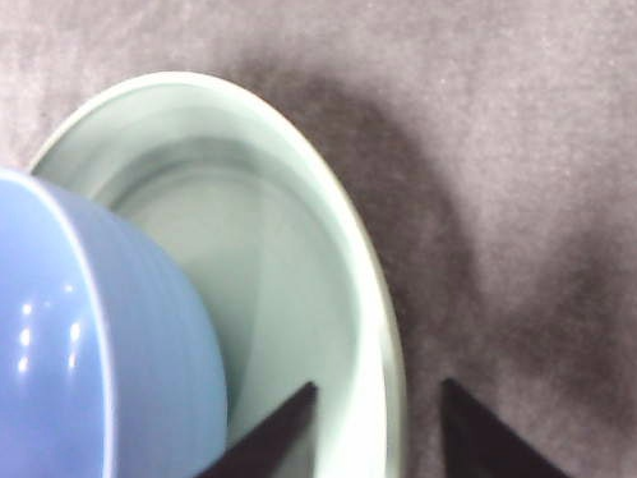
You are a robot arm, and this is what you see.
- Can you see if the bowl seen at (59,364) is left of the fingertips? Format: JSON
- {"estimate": true}
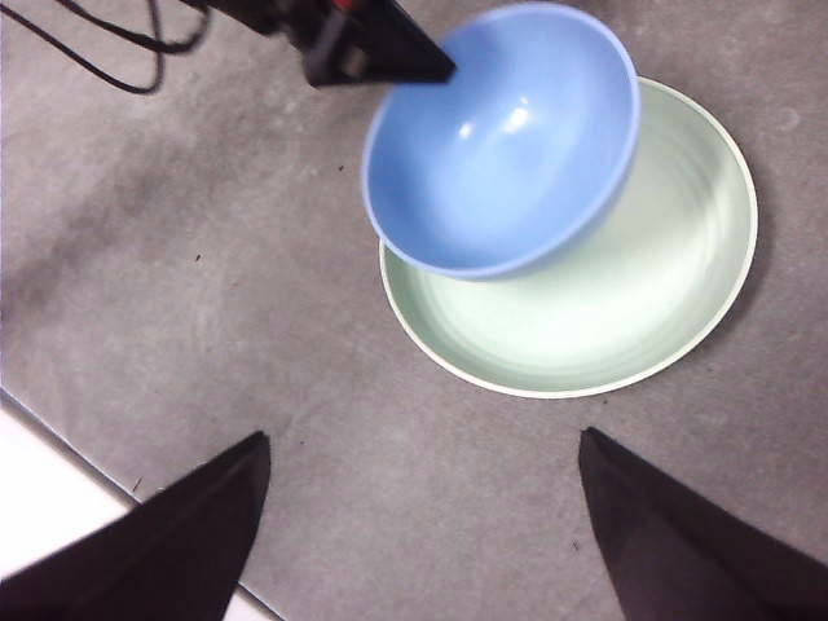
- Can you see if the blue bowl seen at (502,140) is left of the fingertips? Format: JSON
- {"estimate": false}
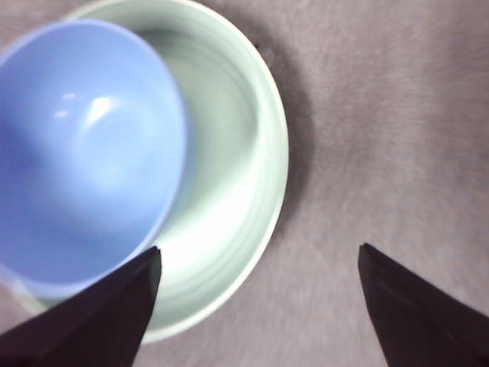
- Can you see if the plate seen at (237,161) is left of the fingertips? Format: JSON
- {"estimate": true}
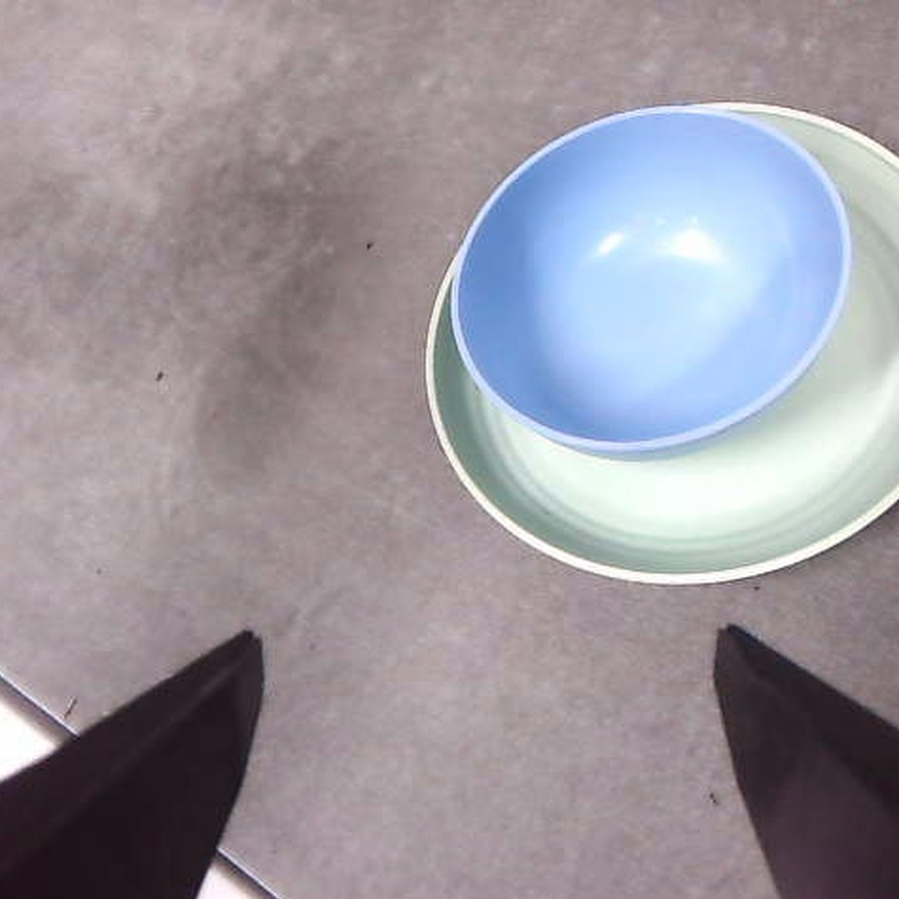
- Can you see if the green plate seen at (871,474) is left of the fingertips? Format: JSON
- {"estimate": false}
